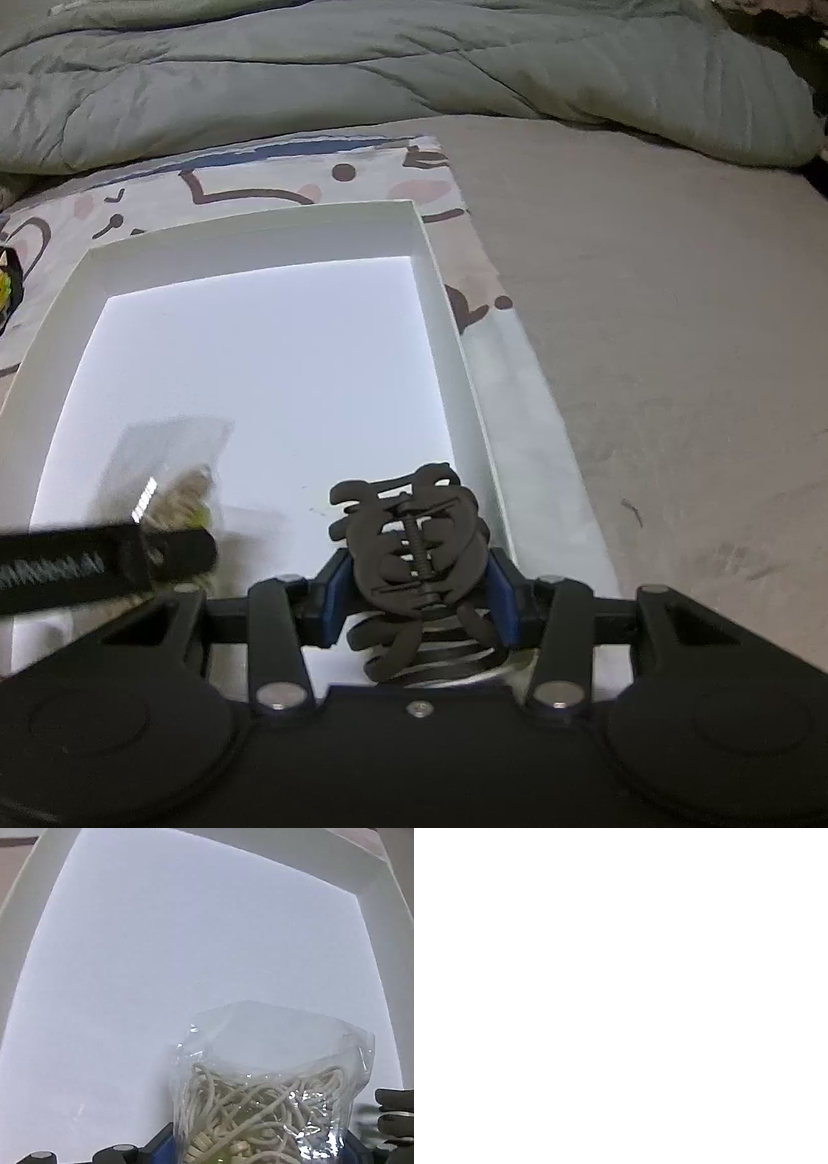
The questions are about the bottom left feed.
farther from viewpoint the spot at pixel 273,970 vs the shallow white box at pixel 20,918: the spot at pixel 273,970
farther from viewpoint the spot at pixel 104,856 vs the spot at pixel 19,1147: the spot at pixel 104,856
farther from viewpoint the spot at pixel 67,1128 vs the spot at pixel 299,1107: the spot at pixel 67,1128
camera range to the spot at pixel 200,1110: 0.134 meters
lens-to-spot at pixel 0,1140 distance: 0.145 meters
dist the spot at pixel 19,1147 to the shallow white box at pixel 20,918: 0.111 meters
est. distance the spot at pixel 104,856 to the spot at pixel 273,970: 0.146 meters
